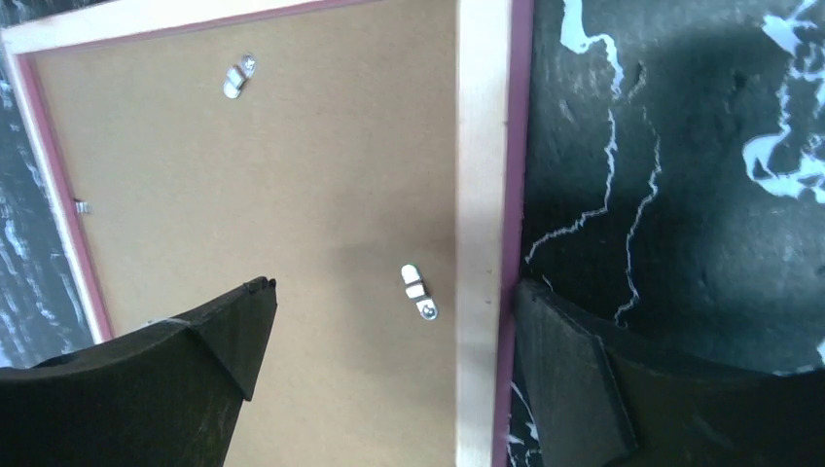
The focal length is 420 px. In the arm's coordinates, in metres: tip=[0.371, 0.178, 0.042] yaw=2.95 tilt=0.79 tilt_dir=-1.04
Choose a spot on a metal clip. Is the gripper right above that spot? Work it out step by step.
Metal clip: pixel (416, 292)
Where the gripper would land: (427, 265)
Gap right in the image ≈ -0.005 m
Gap up in the image ≈ -0.012 m
Image right, in the arm's axes = (cos(yaw), sin(yaw)) = (cos(2.95), sin(2.95)) = (-0.982, 0.190)
Image up, in the arm's axes = (-sin(yaw), cos(yaw)) = (-0.190, -0.982)
Move = gap right * image right + gap up * image up = -0.005 * (-0.982, 0.190) + (-0.012) * (-0.190, -0.982) = (0.007, 0.011) m
New position = tip + move = (0.371, 0.178) + (0.007, 0.011) = (0.378, 0.189) m
Distance to move = sqrt(0.007^2 + 0.011^2) = 0.013 m
Lined up (within 0.02 m)? 0.013 < 0.02, so yes
